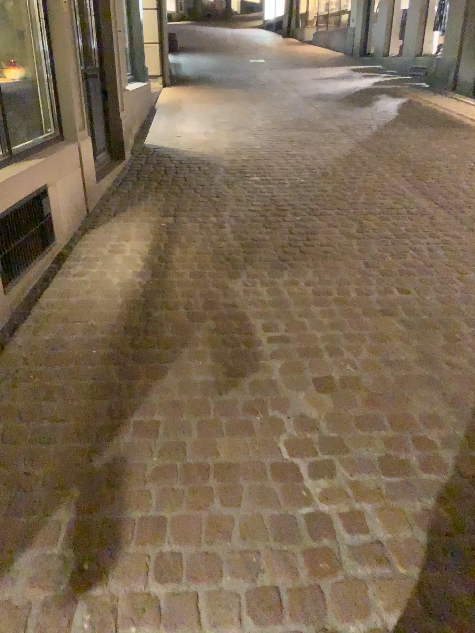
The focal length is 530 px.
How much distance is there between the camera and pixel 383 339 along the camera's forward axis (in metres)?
2.32

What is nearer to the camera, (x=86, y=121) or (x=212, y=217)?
(x=212, y=217)

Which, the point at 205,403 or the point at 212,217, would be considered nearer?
the point at 205,403

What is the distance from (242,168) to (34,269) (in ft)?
8.19

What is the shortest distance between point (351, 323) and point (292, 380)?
531 mm

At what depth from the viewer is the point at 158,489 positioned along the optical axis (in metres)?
1.56

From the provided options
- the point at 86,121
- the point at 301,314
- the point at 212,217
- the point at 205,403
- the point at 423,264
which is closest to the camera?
the point at 205,403

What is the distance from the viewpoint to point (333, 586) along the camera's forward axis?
1318 mm

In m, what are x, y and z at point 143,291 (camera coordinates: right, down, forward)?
(-0.47, -0.09, 2.65)

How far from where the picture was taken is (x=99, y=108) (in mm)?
4242

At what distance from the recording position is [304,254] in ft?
10.1

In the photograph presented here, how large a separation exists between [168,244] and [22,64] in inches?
47.2

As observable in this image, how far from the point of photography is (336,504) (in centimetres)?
154

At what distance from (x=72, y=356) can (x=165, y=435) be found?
0.63 meters

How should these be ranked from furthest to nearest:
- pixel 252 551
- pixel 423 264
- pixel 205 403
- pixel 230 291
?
pixel 423 264
pixel 230 291
pixel 205 403
pixel 252 551

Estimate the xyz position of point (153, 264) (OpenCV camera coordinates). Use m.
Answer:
(-0.46, -0.25, 2.93)

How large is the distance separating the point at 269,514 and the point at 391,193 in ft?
10.7

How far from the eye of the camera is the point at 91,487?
61.6 inches

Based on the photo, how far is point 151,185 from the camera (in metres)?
4.20

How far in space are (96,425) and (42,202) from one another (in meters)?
1.44

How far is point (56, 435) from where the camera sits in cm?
175

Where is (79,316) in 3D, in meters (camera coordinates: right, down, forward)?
(-0.73, 0.03, 2.44)

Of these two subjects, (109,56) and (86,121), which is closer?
(86,121)
